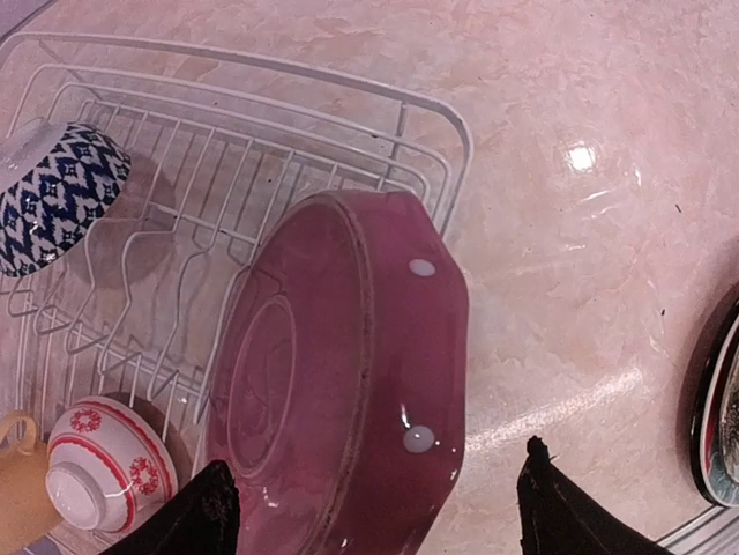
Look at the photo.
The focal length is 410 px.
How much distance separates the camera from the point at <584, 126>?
259 mm.
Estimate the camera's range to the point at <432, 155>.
264 mm.
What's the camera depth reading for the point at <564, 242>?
261 mm.
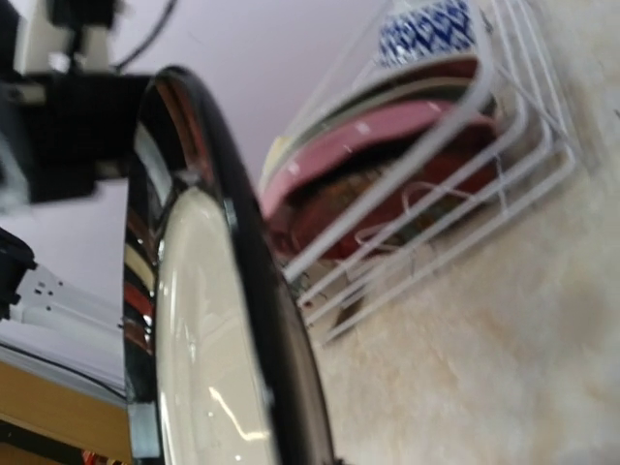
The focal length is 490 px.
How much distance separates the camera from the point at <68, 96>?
226 mm.
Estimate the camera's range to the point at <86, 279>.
815 mm.
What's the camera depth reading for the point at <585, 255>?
274 mm.
